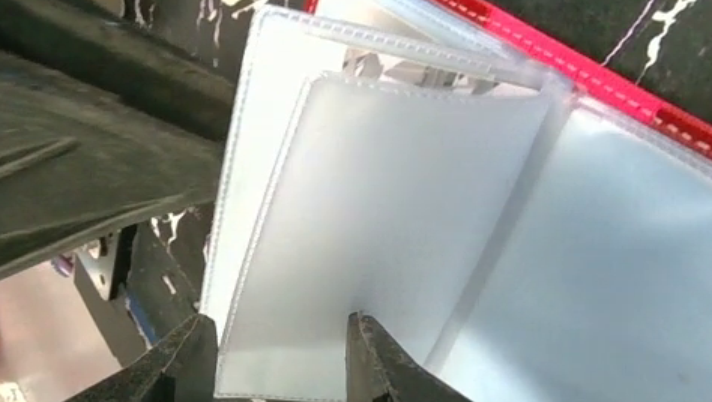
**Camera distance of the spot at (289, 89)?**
0.122 m

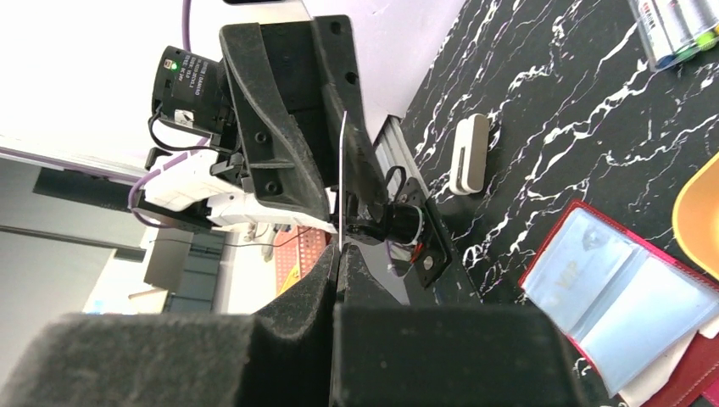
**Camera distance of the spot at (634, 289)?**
0.271 m

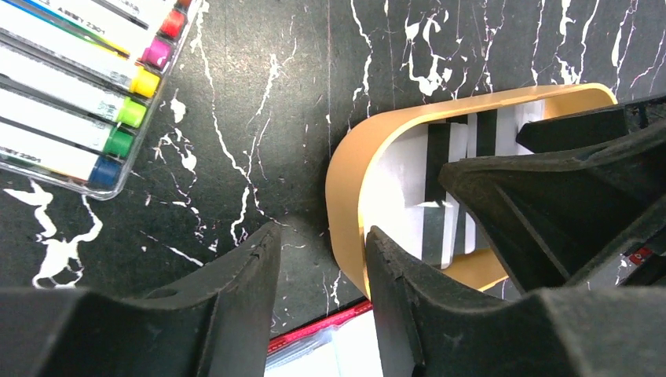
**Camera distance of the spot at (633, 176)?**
0.097 m

